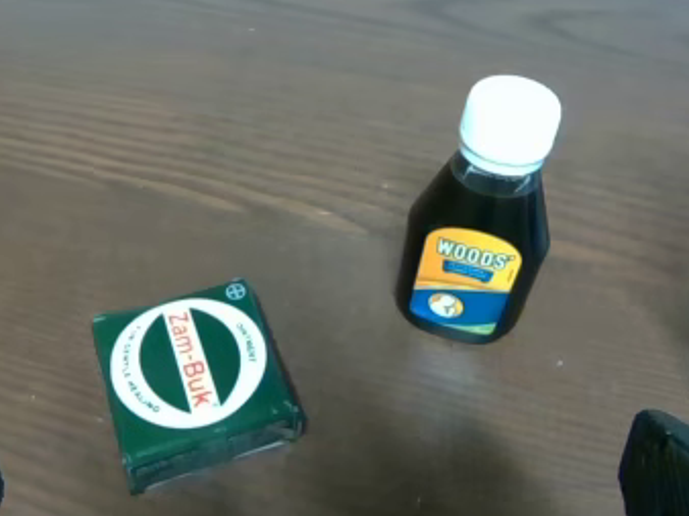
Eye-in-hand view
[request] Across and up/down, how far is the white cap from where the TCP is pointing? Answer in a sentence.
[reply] To center the white cap on the tool axis, the gripper moves 7.2cm right and 1.0cm up.
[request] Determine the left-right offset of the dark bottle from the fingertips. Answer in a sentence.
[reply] The side offset from the fingertips to the dark bottle works out to 6.6cm right.
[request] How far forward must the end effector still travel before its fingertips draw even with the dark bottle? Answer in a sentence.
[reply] Depth-wise, along the approach, the dark bottle lies in front of the fingers by 14.1cm.
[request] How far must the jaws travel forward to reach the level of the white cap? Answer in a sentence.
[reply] The approach-axis offset between the TCP and the white cap is 13.8cm.
